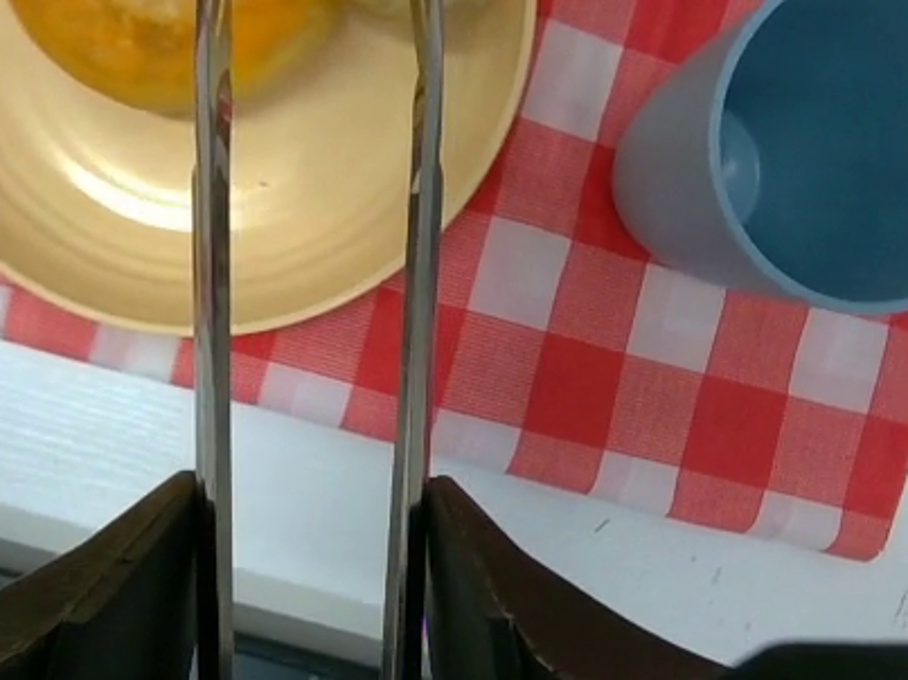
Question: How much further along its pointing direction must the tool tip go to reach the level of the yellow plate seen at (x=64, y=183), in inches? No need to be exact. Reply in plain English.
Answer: Close to 6 inches.

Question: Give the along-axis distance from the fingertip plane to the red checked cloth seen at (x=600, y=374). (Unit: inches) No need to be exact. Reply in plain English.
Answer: The red checked cloth is 4 inches ahead.

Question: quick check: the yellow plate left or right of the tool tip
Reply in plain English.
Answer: It's left for the yellow plate.

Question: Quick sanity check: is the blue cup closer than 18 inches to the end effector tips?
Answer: Yes

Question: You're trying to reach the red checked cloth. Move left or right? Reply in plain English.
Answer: Right, that's it.

